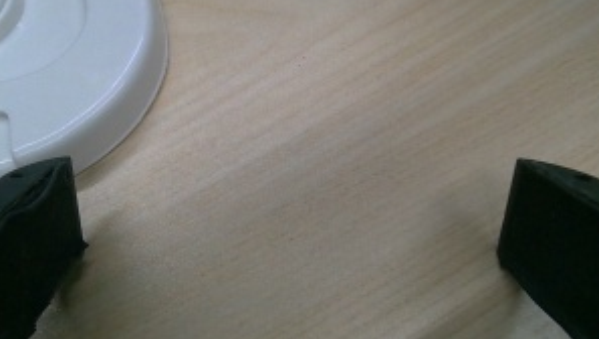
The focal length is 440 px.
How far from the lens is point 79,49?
0.332 ft

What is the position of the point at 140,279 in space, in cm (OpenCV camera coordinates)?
(-3.5, 2.4, 9.3)

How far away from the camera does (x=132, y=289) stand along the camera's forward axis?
9.2cm

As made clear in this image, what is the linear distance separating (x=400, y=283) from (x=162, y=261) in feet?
0.172

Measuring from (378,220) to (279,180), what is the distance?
0.081ft

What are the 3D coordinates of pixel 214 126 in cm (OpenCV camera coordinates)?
(-2.2, -1.1, 11.0)

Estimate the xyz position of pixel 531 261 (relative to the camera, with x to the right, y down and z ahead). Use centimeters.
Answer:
(4.1, 1.6, 8.4)

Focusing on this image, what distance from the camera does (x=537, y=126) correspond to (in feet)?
0.392

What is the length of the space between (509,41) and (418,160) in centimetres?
4.9

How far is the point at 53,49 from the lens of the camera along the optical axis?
105 millimetres

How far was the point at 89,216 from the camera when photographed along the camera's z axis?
3.84 inches

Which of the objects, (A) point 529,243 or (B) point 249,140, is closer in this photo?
(A) point 529,243

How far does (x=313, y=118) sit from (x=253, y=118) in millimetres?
16

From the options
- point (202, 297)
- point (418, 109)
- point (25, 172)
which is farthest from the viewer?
point (418, 109)

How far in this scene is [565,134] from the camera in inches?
4.69

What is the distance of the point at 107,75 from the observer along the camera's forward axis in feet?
0.324

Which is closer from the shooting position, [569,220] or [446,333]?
[569,220]

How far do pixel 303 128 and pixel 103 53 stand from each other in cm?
5.3

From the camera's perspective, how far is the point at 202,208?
101 millimetres

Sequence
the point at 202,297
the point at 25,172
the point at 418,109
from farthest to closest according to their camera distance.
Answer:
1. the point at 418,109
2. the point at 202,297
3. the point at 25,172

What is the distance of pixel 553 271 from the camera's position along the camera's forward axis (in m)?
0.080
